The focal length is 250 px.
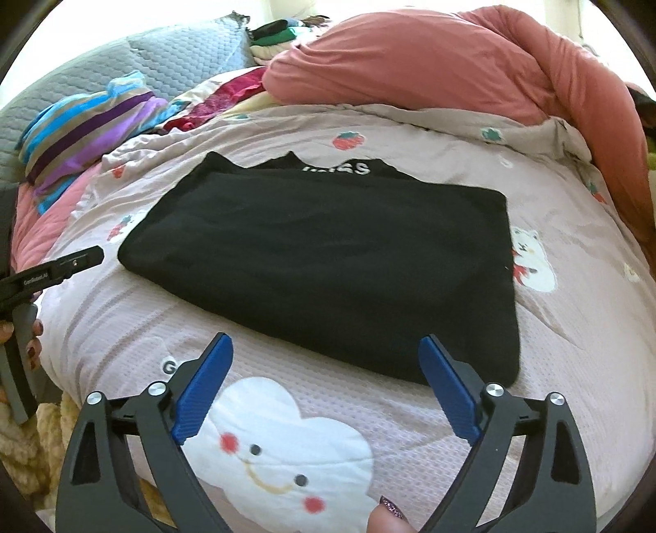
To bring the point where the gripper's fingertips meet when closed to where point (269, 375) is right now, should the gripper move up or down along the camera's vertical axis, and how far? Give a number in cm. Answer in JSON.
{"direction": "down", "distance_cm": 3.7}

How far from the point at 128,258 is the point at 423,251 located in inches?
12.80

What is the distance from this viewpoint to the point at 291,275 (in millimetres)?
196

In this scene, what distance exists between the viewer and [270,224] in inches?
9.62

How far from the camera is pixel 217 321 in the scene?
194 millimetres

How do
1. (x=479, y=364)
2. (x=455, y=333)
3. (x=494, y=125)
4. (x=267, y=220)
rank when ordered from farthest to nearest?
(x=494, y=125), (x=267, y=220), (x=455, y=333), (x=479, y=364)

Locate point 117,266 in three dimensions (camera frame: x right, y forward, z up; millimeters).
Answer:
(-280, 252, 4)

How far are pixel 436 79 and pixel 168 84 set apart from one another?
121.0 centimetres

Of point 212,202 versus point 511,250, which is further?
point 212,202

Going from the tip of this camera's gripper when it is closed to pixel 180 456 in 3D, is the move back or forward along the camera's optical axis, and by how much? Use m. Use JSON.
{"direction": "back", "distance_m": 0.087}

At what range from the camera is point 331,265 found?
0.20 metres

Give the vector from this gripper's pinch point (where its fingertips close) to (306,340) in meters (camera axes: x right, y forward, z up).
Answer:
(-0.014, 0.040, -0.012)

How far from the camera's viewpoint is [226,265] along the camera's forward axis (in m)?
0.21

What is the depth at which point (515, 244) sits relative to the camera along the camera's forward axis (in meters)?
0.21

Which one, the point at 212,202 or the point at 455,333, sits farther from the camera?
the point at 212,202

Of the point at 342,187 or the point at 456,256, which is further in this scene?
the point at 342,187

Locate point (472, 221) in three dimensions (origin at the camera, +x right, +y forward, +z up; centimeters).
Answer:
(14.6, 21.9, 4.9)

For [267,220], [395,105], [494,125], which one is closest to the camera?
[267,220]

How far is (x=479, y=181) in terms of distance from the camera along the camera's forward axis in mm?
282

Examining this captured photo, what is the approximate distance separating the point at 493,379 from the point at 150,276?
12.57 inches

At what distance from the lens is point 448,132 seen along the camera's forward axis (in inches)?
14.47

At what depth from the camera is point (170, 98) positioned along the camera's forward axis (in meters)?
0.83

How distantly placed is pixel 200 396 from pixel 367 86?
548 millimetres

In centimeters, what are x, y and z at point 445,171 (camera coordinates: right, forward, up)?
(16.5, 30.3, 13.6)

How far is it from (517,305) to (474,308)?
5.3 cm

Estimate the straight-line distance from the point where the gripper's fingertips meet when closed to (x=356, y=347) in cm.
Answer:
3.9

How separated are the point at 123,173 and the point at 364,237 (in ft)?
2.05
